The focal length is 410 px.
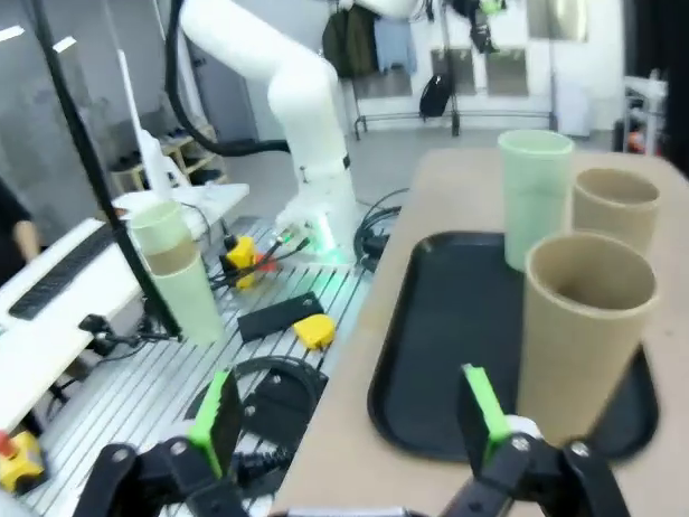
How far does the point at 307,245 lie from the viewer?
2.697 ft

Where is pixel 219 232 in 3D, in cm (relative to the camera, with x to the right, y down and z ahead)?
(-26.2, -5.6, 82.4)

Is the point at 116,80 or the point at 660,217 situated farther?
the point at 116,80

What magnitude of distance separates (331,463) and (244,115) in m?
4.918

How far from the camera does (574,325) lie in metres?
0.186

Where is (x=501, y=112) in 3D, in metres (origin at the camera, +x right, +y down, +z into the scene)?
(1.571, -1.465, 3.671)

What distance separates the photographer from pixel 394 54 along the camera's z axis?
3489 mm

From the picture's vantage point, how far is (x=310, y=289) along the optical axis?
30.13 inches

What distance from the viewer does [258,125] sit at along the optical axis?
181.74 inches

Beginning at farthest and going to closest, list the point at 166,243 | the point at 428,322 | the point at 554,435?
the point at 166,243
the point at 428,322
the point at 554,435

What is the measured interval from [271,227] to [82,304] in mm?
495

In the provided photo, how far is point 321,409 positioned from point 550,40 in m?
4.055

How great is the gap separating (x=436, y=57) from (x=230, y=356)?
3762 mm

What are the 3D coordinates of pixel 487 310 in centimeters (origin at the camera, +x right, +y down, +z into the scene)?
(15.6, 5.6, 42.2)

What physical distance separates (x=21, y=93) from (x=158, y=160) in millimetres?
2078

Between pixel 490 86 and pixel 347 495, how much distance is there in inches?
158.99

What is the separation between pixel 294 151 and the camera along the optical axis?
758 mm

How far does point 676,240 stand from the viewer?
0.462 meters

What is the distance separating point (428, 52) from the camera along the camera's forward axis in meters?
3.541

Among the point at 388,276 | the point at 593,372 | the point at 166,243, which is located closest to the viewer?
the point at 593,372

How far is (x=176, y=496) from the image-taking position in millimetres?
89

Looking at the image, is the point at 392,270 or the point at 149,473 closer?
the point at 149,473

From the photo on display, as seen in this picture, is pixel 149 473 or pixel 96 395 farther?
pixel 96 395
